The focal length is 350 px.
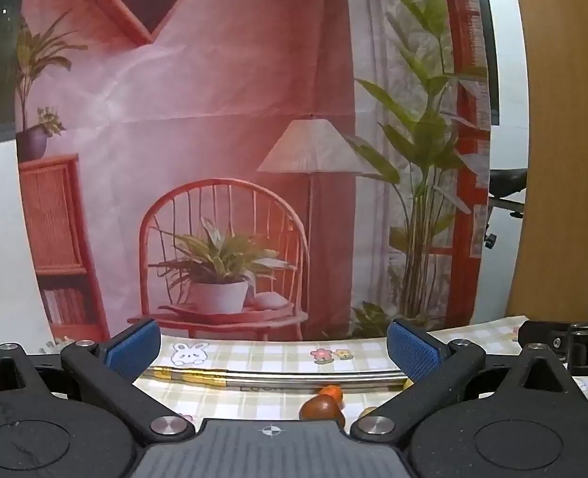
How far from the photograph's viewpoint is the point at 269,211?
2.643 feet

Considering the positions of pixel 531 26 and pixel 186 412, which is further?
pixel 531 26

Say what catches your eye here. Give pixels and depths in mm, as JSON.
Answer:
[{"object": "brown-red fruit", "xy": [321, 409], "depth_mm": 442}]

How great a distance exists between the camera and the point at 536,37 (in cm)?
56.8

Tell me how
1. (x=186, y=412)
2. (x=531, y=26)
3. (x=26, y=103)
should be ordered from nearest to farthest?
(x=186, y=412) < (x=531, y=26) < (x=26, y=103)

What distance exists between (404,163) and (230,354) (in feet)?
1.91

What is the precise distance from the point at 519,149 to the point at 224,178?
1.15 meters

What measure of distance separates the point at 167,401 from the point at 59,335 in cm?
55.2

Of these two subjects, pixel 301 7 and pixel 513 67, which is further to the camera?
pixel 513 67

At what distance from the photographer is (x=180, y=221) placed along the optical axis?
78.8 centimetres

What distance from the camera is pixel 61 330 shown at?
32.16 inches

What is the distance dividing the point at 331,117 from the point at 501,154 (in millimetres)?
904

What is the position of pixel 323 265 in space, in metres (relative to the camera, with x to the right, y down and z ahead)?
(0.072, 0.065, 0.861)

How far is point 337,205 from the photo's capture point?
0.82 metres

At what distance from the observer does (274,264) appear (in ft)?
2.77

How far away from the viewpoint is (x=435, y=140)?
0.80 m

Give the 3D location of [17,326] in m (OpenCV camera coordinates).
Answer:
(-1.079, 0.347, 1.041)

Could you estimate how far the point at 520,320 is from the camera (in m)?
0.72
